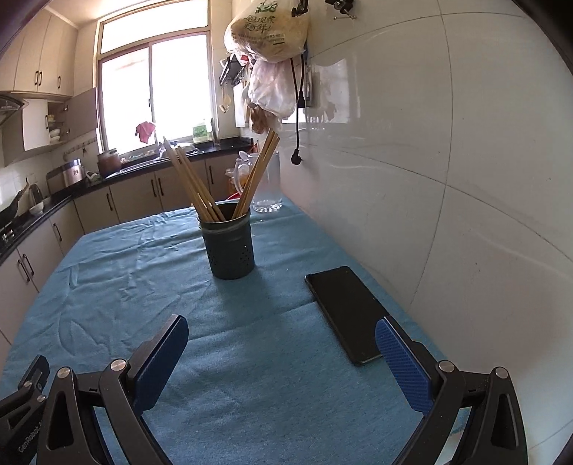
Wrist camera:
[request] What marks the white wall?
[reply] Thin dark lines divide the glossy wall into large panels.
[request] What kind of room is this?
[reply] A kitchen
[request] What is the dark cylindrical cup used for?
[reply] Holding the thin sticks upright
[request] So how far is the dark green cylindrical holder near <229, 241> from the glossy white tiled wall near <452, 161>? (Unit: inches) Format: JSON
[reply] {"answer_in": 14.1}
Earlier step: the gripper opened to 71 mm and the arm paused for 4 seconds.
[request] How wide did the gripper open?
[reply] The gripper opened to 71 mm.
